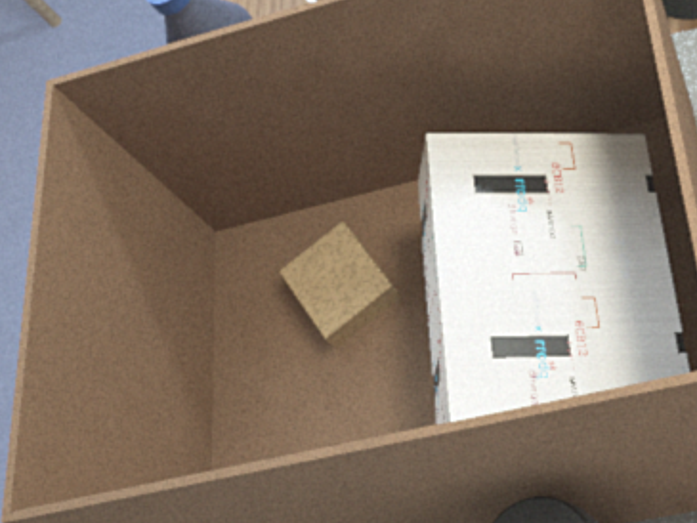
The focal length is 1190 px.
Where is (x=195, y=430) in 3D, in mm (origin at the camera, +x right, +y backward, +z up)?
(-110, -887, -123)

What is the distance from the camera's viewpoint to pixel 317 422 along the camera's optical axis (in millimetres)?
876

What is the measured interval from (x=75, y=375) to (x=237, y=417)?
6.78 inches

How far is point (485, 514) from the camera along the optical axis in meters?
0.72

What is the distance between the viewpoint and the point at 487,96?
840mm

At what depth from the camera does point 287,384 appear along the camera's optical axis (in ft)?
2.96

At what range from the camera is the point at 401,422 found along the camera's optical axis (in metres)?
0.85

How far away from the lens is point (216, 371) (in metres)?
0.93

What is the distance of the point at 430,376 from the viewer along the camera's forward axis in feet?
2.80

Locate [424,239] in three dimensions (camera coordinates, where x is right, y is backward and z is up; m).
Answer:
(0.052, -0.814, 0.015)

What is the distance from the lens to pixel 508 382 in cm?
71.1

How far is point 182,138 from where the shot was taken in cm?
87.5

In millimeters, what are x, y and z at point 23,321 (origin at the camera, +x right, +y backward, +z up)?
(-191, -735, -36)
